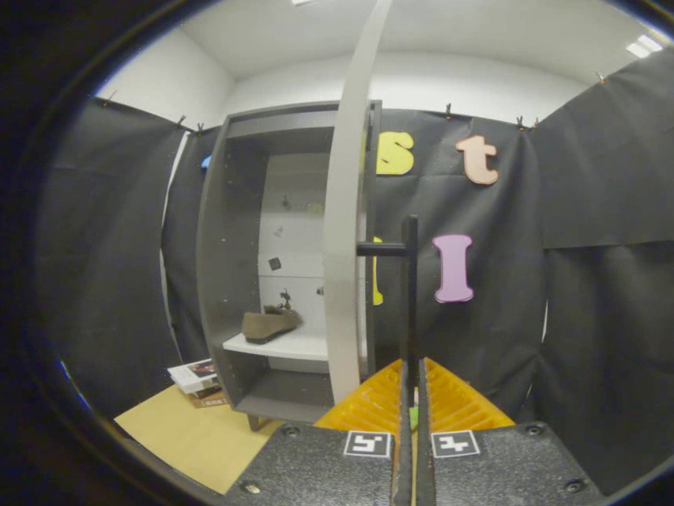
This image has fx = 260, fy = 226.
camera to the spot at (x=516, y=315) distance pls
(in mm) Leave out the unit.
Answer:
804
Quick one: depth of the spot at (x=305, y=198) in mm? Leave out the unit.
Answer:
801
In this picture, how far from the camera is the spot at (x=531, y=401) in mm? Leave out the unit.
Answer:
724
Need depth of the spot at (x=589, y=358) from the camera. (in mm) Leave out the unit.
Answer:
474
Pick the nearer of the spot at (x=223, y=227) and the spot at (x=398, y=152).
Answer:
spot at (x=223, y=227)
